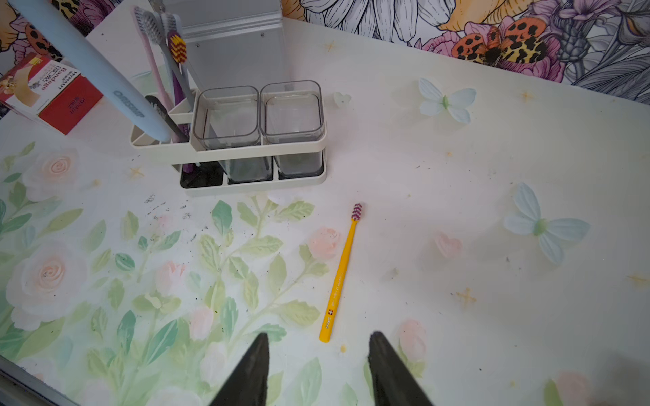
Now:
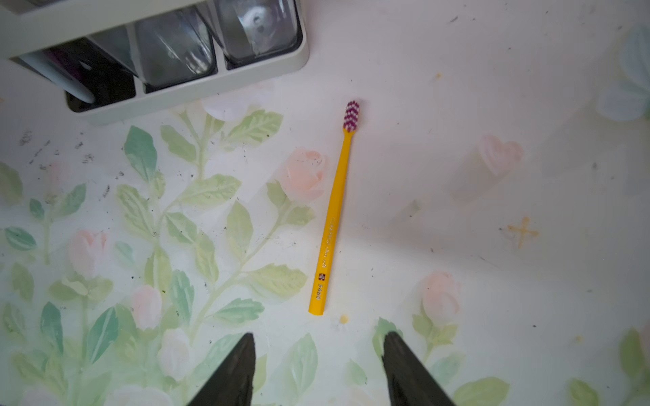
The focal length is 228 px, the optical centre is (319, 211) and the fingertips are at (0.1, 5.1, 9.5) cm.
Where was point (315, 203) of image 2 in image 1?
[330, 262]
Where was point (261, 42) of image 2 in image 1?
[301, 169]
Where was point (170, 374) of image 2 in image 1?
[206, 380]
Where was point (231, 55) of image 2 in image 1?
[282, 172]
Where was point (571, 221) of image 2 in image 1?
[498, 293]
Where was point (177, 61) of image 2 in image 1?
[251, 171]
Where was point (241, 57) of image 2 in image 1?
[288, 174]
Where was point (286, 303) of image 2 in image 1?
[302, 331]
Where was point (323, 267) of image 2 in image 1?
[332, 305]
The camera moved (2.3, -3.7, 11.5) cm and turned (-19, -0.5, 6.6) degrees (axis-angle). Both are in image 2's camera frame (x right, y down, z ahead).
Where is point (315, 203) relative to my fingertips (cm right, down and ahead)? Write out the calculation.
Match in image 1: (330, 262)
Lens distortion: small, but non-square pixels can throw off triangulation
Depth by eye ≈ 21.3 cm
Right of the camera = (x - centre x) * depth / focal length = (315 - 319) * 21.3 / 228 = -0.4 cm
Down from the camera = (y - centre y) * depth / focal length = (203 - 211) * 21.3 / 228 = -0.7 cm
From the fingertips = (right, down, depth) - fingertips = (-0.4, -0.7, 21.3) - (0.1, 5.1, 9.5) = (-0.5, -5.8, 11.8) cm
Would closing now pinch that exact spot? no
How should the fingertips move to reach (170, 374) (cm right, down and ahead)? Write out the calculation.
Match in image 1: (206, 380)
Lens distortion: small
Without the rotation = (206, 380) rotated by (19, 0.5, -6.6) degrees = (240, 292)
Parallax in y = 292 - 374 = -82 px
Pixels from centre = 292 - 211 = 81 px
Depth = (focal length * move down - pixels from centre * move ahead) / parallax = (228 * (-3.7) - 81 * 11.5) / (-82) = (-843.6 - 931.5) / (-82) = -1775.1 / (-82) = 21.6 cm
Right of the camera ≈ -14.1 cm
Down from the camera ≈ 14.4 cm
From the fingertips = (right, down, depth) - fingertips = (-14.1, 14.4, 21.6) - (0.1, 5.1, 9.5) = (-14.2, 9.3, 12.1) cm
Would closing now pinch that exact spot? no
